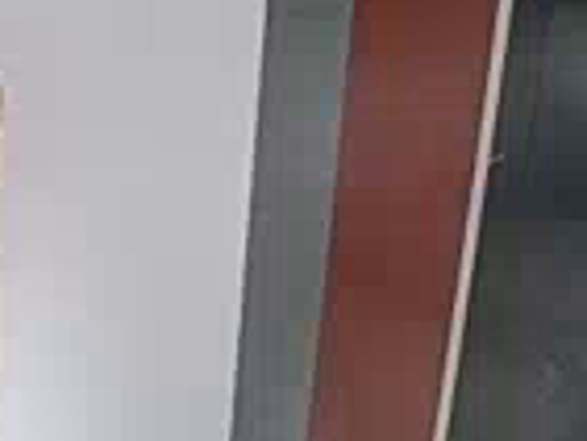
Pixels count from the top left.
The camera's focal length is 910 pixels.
**What distance is pixel x=555, y=422 from the camera at in feet?**
14.9 feet.

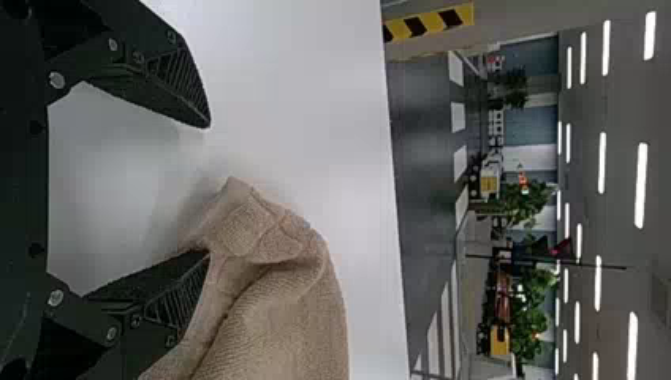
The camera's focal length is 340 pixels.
**What distance is pixel x=423, y=244 from the camera at in feet?**
13.7 feet.

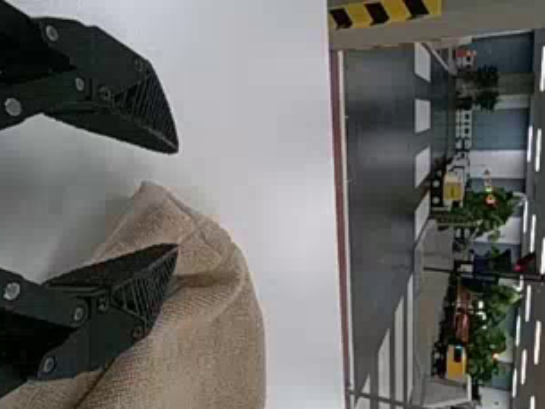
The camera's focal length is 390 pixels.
**What distance is pixel x=385, y=74 from the camera at in feet?**
13.9 feet.

